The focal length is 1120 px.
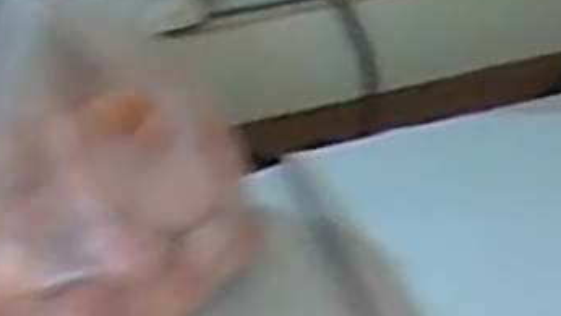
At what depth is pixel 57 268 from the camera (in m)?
0.743

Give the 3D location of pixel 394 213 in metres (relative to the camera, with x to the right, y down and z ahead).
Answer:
(0.108, 0.052, 1.052)

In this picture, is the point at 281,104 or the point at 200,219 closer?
the point at 200,219

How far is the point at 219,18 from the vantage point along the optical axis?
3.638ft

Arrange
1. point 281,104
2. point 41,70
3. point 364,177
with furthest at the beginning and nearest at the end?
point 281,104
point 364,177
point 41,70

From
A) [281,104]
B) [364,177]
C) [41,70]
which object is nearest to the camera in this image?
[41,70]

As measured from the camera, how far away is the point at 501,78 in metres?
1.203

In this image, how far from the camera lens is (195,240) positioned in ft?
2.485

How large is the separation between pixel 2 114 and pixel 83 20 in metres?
0.079

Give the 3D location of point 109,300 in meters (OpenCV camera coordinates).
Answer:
(-0.115, 0.096, 0.761)

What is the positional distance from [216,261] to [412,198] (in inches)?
12.28

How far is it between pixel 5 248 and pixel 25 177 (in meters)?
0.052

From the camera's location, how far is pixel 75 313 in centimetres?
75.7

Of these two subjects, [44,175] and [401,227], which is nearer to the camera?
[44,175]

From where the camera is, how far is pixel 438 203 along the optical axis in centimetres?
105.2

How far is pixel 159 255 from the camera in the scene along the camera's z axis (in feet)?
2.475

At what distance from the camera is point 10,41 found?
708mm

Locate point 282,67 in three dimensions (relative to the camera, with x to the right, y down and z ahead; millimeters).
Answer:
(3, -92, 1138)

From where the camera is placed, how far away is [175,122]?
2.460 feet

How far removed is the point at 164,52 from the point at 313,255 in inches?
7.40

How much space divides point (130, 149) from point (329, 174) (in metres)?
0.330

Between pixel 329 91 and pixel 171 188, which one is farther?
pixel 329 91

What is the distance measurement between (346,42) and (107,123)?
0.466 metres
